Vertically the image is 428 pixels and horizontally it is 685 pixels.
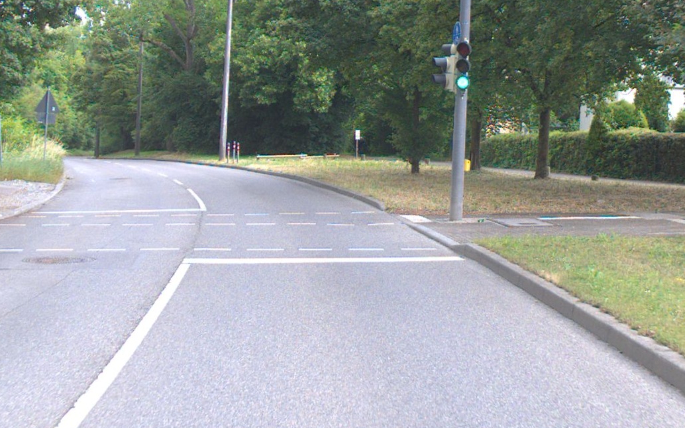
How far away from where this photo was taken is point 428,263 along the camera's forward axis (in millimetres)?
12953

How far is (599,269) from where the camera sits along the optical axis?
10.7m

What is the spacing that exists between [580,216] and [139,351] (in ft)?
44.1

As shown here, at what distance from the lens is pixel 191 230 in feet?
57.5

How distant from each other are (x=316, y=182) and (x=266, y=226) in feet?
42.0

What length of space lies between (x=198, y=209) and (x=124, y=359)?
1521 centimetres

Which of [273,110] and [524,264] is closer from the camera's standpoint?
[524,264]

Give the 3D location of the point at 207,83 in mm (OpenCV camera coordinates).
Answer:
(-8656, -8036, 68965)

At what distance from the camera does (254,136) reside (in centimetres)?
6710

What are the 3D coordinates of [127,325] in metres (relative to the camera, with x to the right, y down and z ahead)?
(-1.76, 0.87, 8.98)

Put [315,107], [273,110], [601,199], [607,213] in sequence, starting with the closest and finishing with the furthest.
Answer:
1. [607,213]
2. [601,199]
3. [315,107]
4. [273,110]

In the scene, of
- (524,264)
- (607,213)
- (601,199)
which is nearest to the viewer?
(524,264)

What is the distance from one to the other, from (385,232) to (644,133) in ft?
66.7

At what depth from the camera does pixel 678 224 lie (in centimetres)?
1800

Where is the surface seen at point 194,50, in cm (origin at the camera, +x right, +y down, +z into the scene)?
(-998, -1050, 7223)

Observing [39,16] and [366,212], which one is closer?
[366,212]

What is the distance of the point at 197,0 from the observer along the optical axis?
7215cm

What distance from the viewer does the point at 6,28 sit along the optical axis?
3006 centimetres

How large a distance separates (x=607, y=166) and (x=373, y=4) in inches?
471

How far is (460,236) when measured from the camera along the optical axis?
54.0 feet

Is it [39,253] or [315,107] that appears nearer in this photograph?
[39,253]

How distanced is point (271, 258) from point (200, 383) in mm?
6828

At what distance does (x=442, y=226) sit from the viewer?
1827 cm
